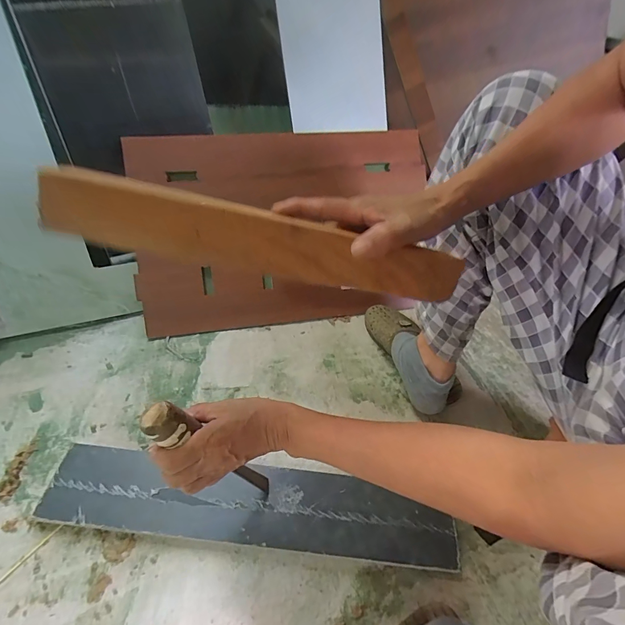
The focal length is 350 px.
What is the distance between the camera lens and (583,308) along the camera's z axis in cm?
35.4

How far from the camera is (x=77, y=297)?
645 mm

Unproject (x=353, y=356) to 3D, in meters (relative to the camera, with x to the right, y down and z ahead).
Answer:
(0.076, 0.080, 0.643)

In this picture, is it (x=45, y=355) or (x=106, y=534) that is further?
(x=45, y=355)

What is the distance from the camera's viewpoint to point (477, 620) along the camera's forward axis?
1.328 feet

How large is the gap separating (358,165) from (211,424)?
0.582 metres

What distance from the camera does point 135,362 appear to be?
61.3 cm

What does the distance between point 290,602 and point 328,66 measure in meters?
1.147

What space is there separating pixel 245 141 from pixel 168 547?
643 millimetres

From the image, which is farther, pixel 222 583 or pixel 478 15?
pixel 478 15

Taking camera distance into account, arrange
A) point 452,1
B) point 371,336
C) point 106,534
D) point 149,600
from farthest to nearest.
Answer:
point 452,1, point 371,336, point 106,534, point 149,600

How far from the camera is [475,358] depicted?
25.82 inches

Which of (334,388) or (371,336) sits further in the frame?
(371,336)

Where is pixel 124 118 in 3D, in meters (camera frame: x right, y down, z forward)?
(-0.566, -0.584, 1.051)

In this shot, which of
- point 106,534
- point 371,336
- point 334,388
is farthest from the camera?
point 371,336

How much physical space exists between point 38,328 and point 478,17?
1141mm

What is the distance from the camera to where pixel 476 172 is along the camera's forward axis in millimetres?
316

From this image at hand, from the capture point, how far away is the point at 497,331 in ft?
2.276

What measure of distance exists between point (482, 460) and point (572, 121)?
30.5cm

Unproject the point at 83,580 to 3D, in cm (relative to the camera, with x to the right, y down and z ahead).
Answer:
(-27.0, 31.7, 41.2)

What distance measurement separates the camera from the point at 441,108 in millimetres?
836

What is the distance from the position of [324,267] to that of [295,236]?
1.37 inches

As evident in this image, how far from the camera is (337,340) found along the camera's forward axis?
0.674 metres
